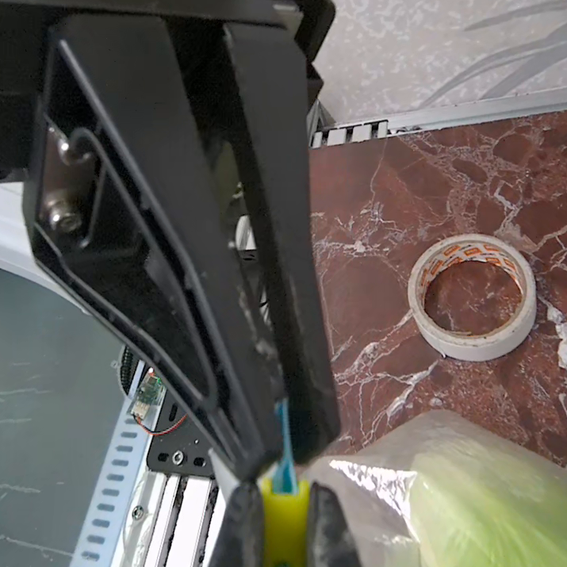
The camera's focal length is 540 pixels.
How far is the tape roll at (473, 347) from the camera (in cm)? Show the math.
Real size ~ 9.6 cm
Edge pixels: (472, 235), (472, 361)
Size in the image = 361 - 235 = 126 px
Distance = focal length * real size / size in the image = 540 * 9.6 / 126 = 41.1 cm
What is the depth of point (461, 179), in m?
0.502
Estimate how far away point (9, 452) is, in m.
0.512
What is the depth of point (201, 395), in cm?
10.2
